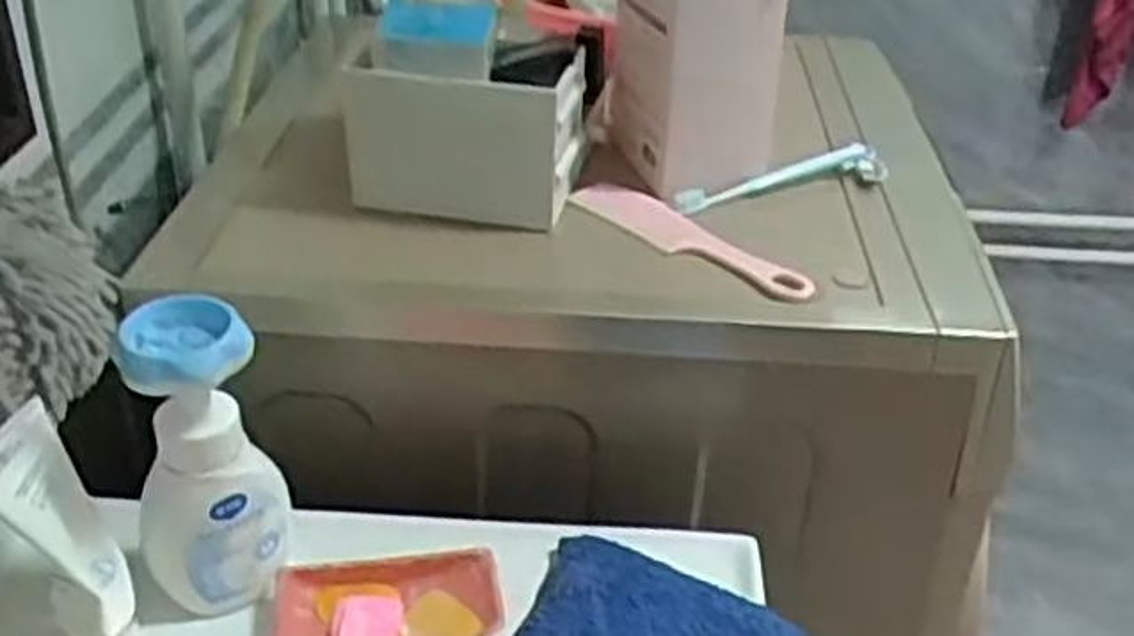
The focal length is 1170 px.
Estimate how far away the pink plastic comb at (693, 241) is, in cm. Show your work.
Opposite edges: (587, 187), (808, 300)
Actual span ≈ 17.8 cm
Span in pixels = √((808 - 587)² + (300 - 187)²) = 248 px
Distance from the camera = focal length · actual span / span in pixels = 1170 · 17.8 / 248 = 84.0 cm
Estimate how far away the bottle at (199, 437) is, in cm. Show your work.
Opposite edges: (182, 294), (229, 613)
Actual span ≈ 18.2 cm
Span in pixels = √((229 - 182)² + (613 - 294)²) = 322 px
Distance from the camera = focal length · actual span / span in pixels = 1170 · 18.2 / 322 = 66.1 cm
